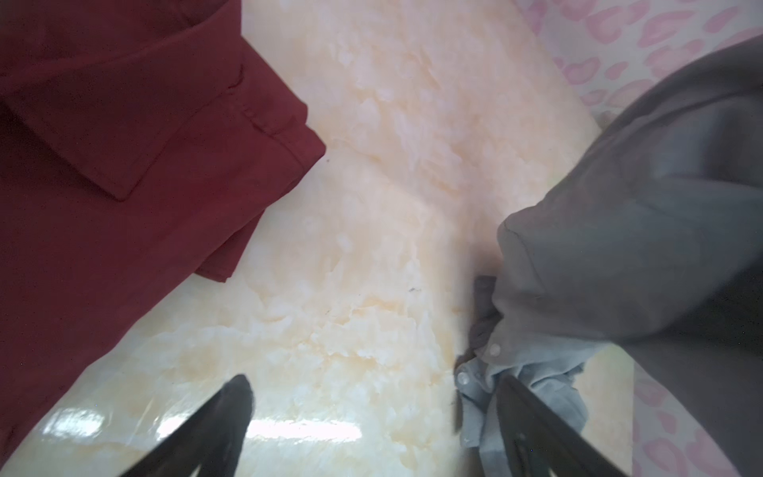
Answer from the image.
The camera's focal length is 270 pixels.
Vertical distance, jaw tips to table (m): 0.130
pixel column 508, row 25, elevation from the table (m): 0.000
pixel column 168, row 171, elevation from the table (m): 0.021
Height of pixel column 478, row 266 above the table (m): 0.000
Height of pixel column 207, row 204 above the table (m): 0.031
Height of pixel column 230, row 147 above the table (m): 0.023
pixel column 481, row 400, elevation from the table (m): 0.019
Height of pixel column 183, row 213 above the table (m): 0.031
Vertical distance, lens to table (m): 0.214
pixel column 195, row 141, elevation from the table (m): 0.018
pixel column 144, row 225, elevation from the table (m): 0.030
